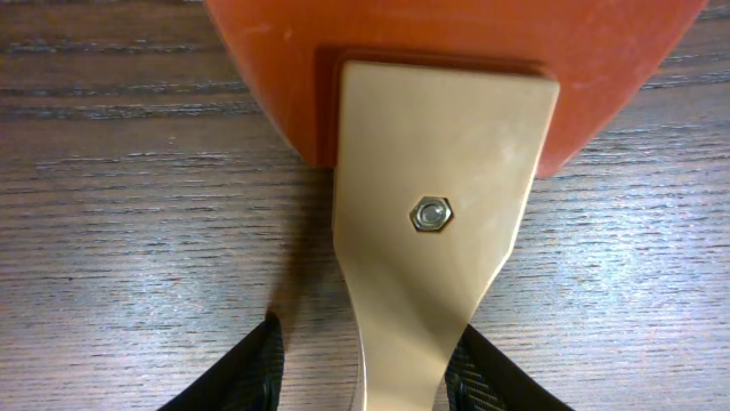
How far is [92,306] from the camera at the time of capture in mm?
91

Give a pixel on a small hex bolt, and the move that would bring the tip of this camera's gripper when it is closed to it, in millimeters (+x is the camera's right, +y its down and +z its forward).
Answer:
[432, 214], offset (13, -32, -31)

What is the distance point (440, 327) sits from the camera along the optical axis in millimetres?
76

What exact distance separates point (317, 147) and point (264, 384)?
0.172 feet

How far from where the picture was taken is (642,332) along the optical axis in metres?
0.103

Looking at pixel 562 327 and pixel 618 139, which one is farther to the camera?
pixel 562 327

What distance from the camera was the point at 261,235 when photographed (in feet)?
0.278

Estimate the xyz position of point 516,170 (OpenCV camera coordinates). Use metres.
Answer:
(0.025, -0.006, 0.061)

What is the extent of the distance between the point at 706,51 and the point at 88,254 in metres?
0.138

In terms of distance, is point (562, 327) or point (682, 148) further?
point (562, 327)

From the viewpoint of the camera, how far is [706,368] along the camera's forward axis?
11.1cm

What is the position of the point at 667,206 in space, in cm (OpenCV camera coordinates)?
(7.1, 0.0, 8.6)

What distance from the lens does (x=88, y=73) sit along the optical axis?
0.225 ft

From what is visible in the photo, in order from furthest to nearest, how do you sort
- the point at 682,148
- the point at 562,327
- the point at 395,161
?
the point at 562,327
the point at 682,148
the point at 395,161

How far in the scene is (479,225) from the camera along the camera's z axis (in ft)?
0.215

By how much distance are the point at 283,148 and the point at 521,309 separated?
73 millimetres

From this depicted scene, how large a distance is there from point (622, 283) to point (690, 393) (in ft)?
0.183

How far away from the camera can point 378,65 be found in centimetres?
5.4
